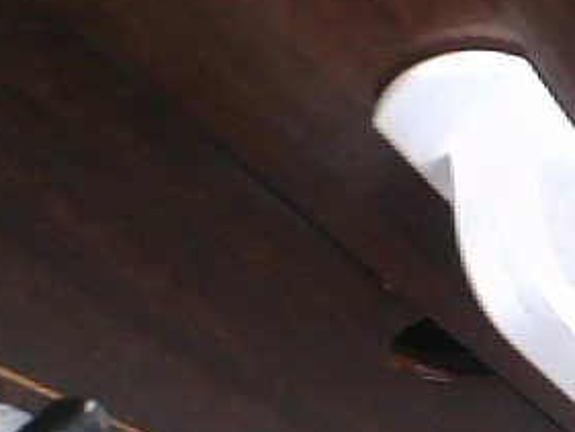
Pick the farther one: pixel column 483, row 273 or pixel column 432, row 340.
pixel column 432, row 340
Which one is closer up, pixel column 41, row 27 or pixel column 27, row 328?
pixel column 41, row 27
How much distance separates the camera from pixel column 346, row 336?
roughly 0.249 m
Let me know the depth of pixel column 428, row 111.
roughly 0.172 m
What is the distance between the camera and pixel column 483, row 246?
roughly 0.169 m
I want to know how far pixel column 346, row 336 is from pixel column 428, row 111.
roughly 0.091 m
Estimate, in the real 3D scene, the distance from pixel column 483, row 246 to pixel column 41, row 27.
roughly 0.080 m
